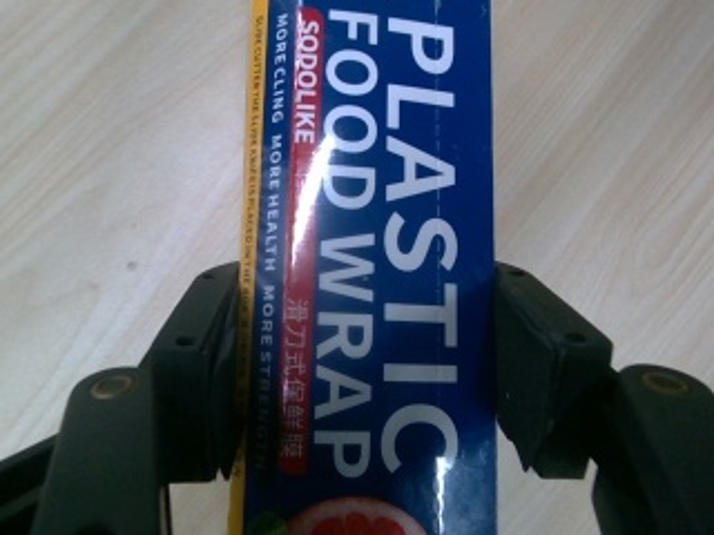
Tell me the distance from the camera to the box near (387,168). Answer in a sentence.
It's about 8.5 centimetres away.
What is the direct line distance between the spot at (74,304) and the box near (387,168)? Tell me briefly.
Estimated: 13.4 centimetres.
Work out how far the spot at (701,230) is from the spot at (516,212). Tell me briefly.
Best guess: 8.3 centimetres.
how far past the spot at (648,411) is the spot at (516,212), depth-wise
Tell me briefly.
By about 13.9 centimetres.
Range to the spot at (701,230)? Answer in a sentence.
It's about 21.6 centimetres away.
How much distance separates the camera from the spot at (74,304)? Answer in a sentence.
I'd estimate 16.2 centimetres.
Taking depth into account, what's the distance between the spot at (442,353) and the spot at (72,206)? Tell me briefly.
Looks like 14.6 centimetres.
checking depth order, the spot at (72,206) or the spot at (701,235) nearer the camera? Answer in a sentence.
It looks like the spot at (72,206) is nearer.
